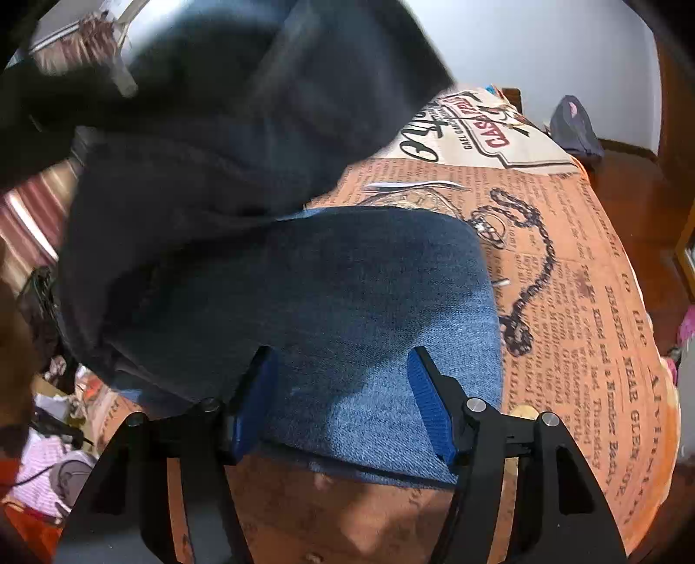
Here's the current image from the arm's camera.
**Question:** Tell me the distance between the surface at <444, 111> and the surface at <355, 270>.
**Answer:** 41.0 cm.

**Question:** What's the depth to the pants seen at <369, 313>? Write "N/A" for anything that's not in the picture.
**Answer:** 14.3 cm.

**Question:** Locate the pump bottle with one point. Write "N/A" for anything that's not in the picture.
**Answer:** N/A

